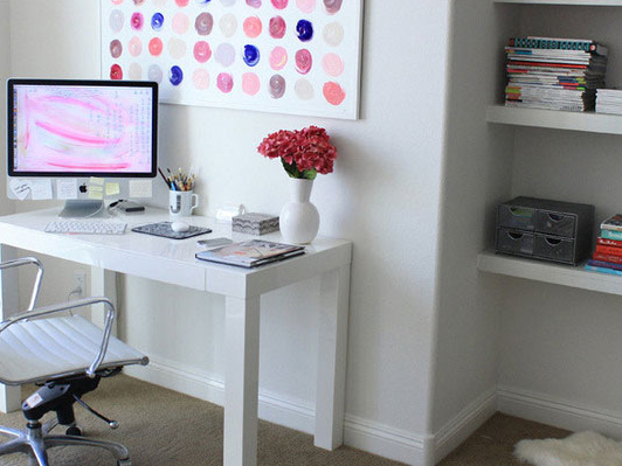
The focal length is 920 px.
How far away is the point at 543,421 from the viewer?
3.44m

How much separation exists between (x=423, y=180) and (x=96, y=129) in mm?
1225

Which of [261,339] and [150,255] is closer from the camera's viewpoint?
[150,255]

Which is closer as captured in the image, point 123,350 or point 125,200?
point 123,350

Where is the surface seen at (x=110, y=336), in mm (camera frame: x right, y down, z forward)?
(-606, 314, 2762)

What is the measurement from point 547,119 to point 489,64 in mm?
273

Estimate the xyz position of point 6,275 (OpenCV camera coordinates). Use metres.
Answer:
(-1.10, 0.15, 3.27)

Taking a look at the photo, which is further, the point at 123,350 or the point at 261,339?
the point at 261,339

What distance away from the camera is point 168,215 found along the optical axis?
3423mm

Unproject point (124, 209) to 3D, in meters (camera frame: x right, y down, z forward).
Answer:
(-0.70, -0.09, 3.45)

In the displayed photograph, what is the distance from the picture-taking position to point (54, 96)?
330cm

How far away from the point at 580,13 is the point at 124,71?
5.57 ft

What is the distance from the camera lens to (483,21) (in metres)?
2.99

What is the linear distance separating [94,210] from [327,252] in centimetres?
97

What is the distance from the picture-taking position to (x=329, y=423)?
3.13 metres

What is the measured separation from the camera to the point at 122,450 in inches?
115

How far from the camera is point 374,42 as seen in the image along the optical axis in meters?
2.93

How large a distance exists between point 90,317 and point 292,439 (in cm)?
112

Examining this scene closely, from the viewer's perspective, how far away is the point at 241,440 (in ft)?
8.90

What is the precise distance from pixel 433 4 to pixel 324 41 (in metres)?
0.40

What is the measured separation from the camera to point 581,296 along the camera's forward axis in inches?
130
